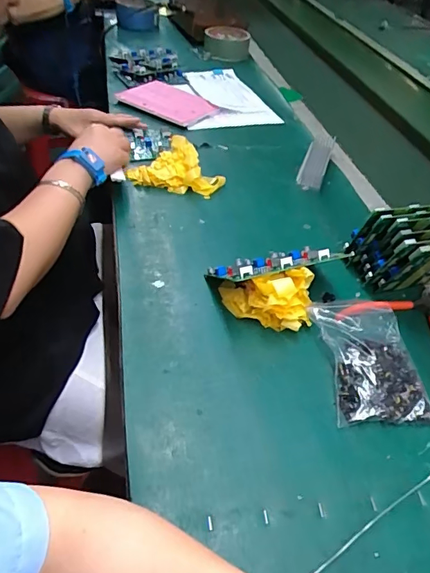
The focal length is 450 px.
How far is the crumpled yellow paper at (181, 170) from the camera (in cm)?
69.4
